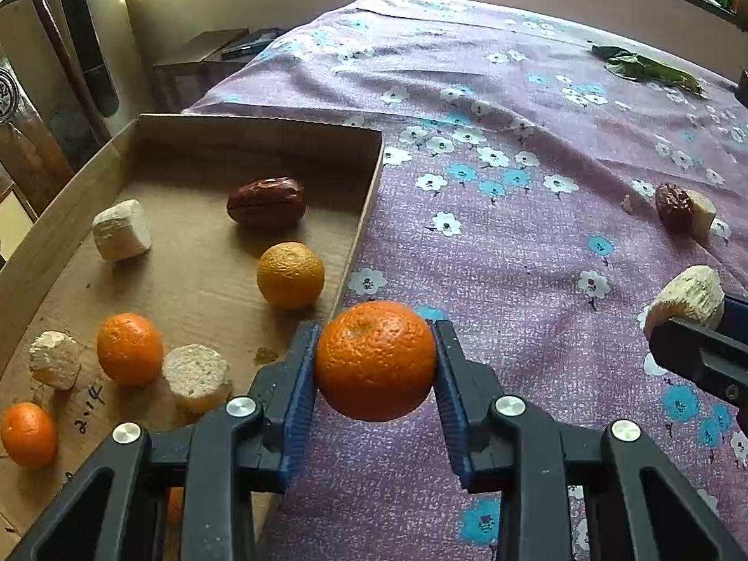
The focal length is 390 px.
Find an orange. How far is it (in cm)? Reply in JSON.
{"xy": [374, 367], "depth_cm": 9.7}
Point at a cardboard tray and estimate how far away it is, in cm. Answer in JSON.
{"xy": [194, 284], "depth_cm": 20.1}
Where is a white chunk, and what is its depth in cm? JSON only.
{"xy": [120, 229], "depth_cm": 18.9}
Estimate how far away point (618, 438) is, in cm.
6.2
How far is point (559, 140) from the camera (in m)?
0.284
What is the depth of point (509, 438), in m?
0.071
